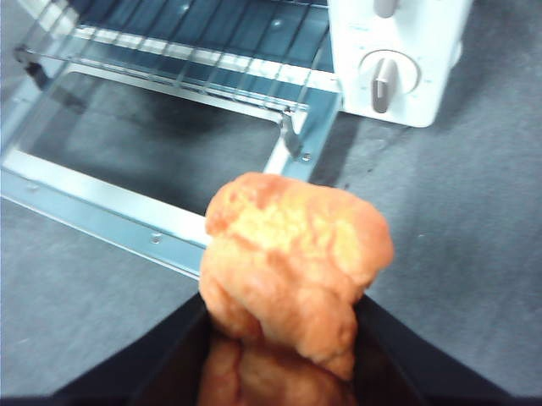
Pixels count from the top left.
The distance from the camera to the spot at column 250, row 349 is 101 millimeters.
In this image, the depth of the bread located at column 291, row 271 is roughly 97 millimeters.
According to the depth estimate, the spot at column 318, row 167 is 310 millimeters from the camera.
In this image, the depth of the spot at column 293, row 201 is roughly 105 millimeters.
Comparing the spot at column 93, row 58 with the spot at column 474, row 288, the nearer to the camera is the spot at column 474, row 288.
